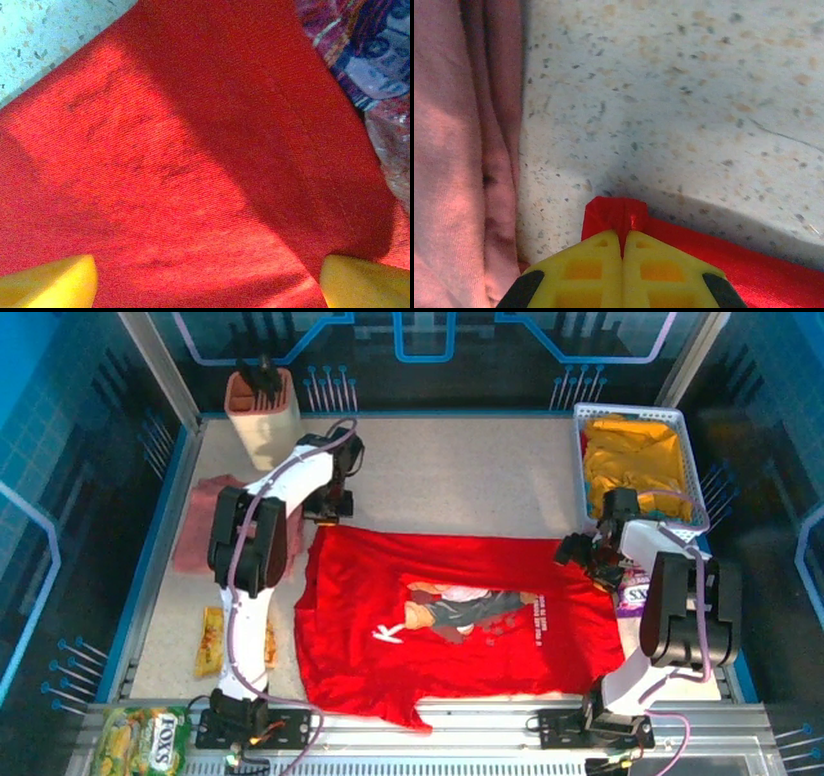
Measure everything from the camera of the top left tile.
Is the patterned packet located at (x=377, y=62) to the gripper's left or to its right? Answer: right
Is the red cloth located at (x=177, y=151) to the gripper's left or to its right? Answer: left
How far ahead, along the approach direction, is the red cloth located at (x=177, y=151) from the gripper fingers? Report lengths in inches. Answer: Something like 0.5 in.
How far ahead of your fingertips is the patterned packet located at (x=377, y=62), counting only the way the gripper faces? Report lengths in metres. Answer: Still 0.006 m.
